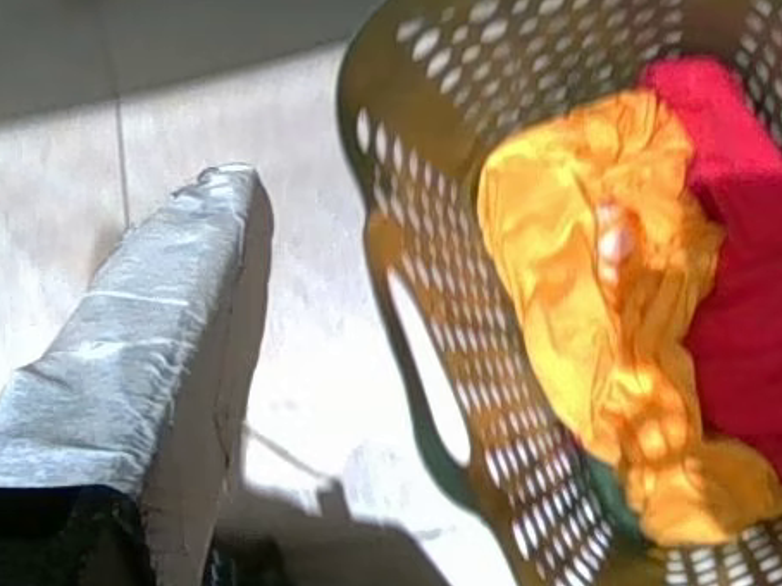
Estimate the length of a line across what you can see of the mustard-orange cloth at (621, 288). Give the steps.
Real size ≈ 31.0 cm
Edge pixels: (561, 117), (710, 541)
Size in the image = √((710 - 561)² + (541 - 117)²) = 449 px
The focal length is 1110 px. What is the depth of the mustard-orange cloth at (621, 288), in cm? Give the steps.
Distance from the camera = focal length · real size / size in the image = 1110 · 31.0 / 449 = 76.6 cm
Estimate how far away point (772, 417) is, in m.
0.72
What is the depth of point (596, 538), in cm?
71.7
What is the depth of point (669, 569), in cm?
71.9
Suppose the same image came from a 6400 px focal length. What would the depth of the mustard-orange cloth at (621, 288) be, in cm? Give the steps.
Distance from the camera = focal length · real size / size in the image = 6400 · 31.0 / 449 = 441.9 cm
